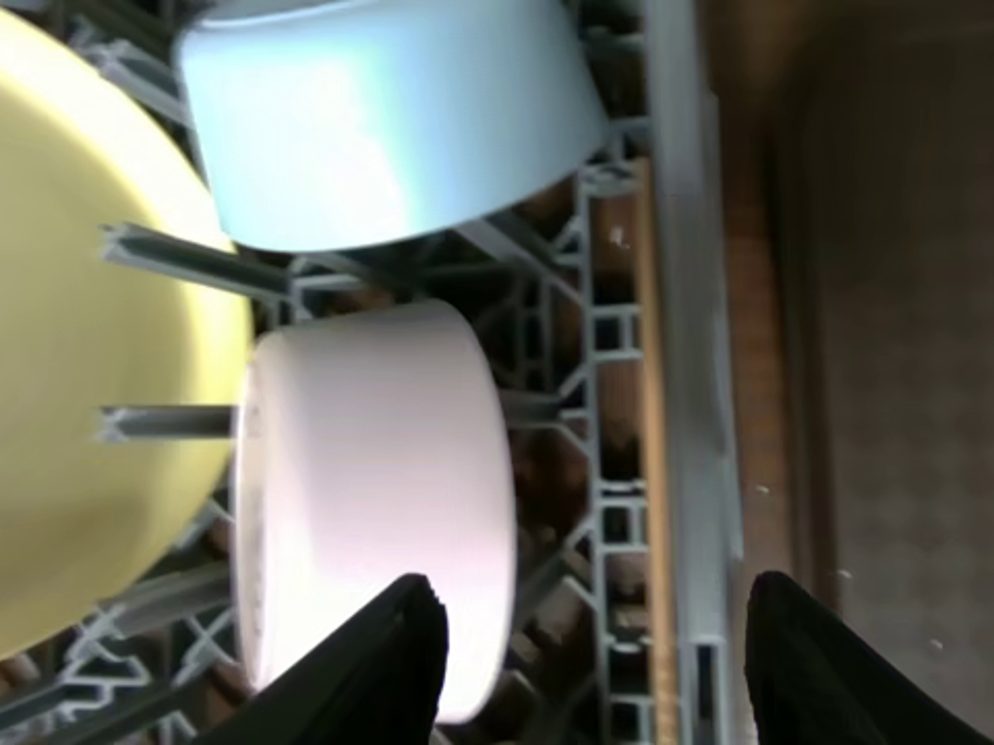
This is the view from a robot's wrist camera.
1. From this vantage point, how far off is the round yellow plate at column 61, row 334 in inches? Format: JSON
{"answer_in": 8.2}
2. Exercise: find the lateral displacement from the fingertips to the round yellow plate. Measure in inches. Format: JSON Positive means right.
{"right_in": -6.4}
